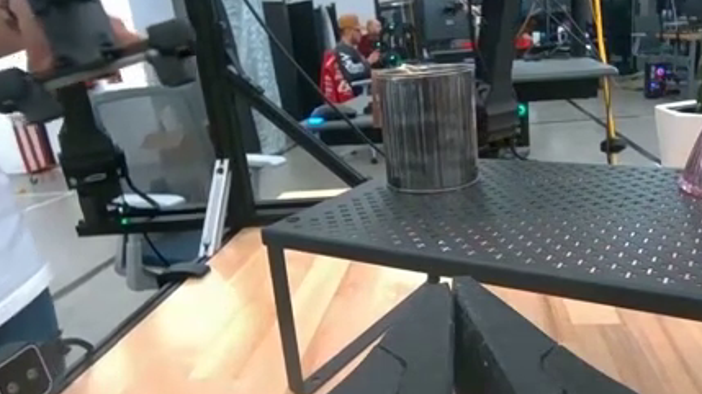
Operator: Tell me the distance between pixel (x=172, y=249) and the tray at (x=570, y=231). [millimeters] Reply in plain English.
Robot: They're about 699 millimetres apart.
Operator: Where along the depth axis is the tray at (x=570, y=231), counting from the camera in millimeters? Reply in plain English.
Robot: That's 296 millimetres.
Operator: Which is at less depth: pixel (x=200, y=231) or pixel (x=635, y=283)? Reply in plain English.
Robot: Going with pixel (x=635, y=283).
Operator: Estimate the camera's range to pixel (x=133, y=347). [millimeters] Reply in plain English.
Robot: Around 521 millimetres.
